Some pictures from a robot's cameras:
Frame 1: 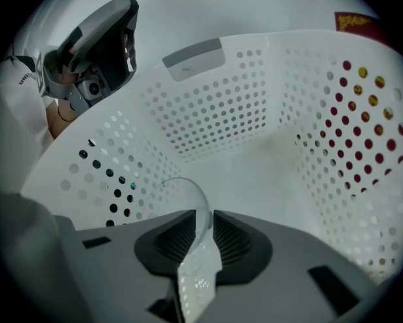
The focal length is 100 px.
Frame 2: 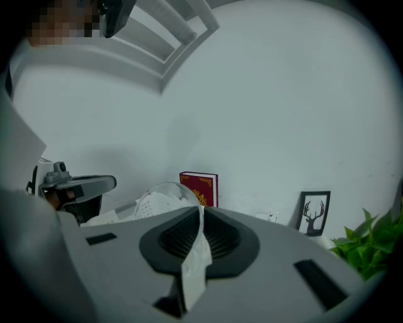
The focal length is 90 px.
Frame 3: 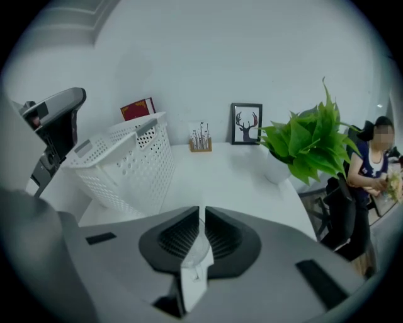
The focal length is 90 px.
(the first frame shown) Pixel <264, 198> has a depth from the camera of 0.169m.
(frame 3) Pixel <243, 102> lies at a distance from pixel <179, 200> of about 0.474m.
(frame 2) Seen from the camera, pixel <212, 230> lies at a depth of 0.085m.
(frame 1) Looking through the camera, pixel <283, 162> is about 0.169m away.
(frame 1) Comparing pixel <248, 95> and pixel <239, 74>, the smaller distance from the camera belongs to pixel <239, 74>.
